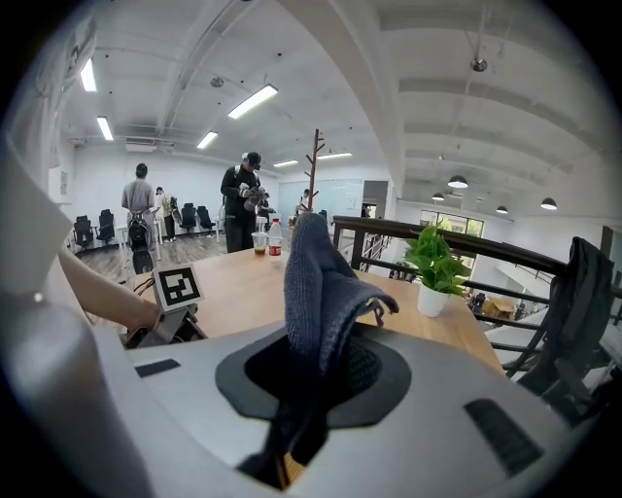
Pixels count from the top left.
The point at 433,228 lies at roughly 0.383m from the camera.
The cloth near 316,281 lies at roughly 0.087m from the camera.
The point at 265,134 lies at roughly 3.736m from the camera.
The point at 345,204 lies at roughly 5.138m from the camera.
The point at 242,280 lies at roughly 0.514m from the camera.
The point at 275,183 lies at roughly 5.893m from the camera.
